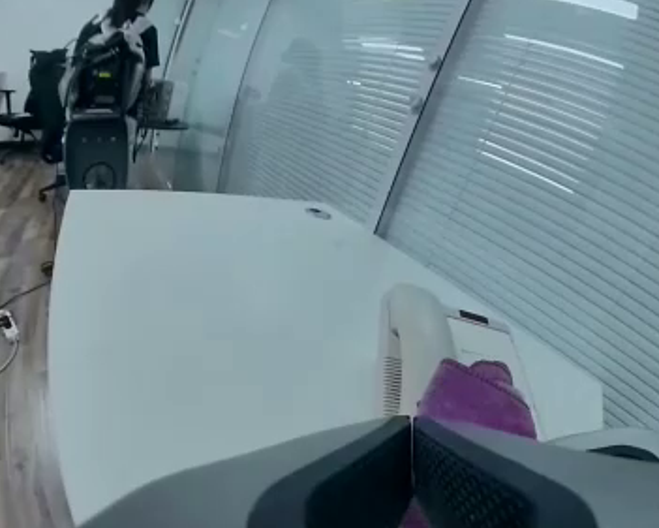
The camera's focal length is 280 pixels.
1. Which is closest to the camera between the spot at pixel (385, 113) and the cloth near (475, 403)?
the cloth near (475, 403)
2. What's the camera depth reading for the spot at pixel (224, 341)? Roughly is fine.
12 inches
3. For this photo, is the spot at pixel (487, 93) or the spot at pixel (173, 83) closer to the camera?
the spot at pixel (487, 93)
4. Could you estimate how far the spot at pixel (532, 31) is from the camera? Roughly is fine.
16 inches
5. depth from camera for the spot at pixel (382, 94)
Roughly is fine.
28 inches
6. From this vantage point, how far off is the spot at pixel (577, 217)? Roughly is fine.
15 inches
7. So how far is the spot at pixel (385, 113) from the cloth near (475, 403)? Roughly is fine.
29 inches
